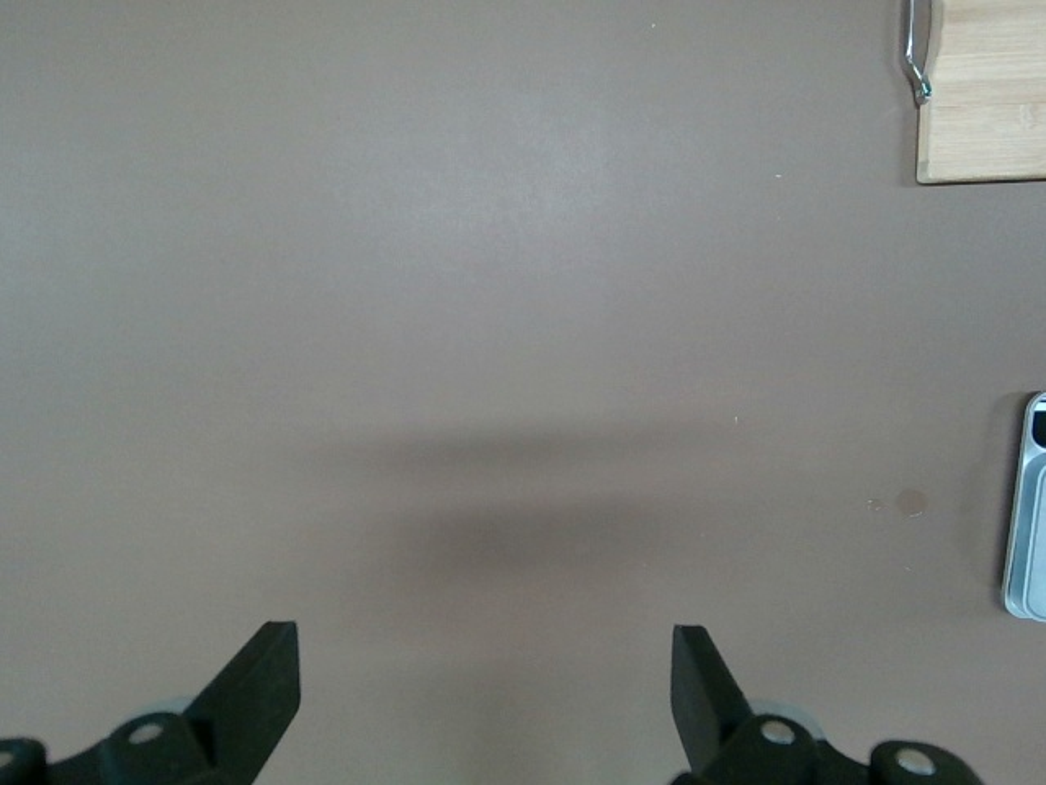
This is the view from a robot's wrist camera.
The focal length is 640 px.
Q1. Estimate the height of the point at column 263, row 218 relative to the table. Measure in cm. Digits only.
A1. 0.0

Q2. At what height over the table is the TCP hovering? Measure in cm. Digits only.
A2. 37.8

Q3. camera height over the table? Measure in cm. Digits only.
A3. 53.0

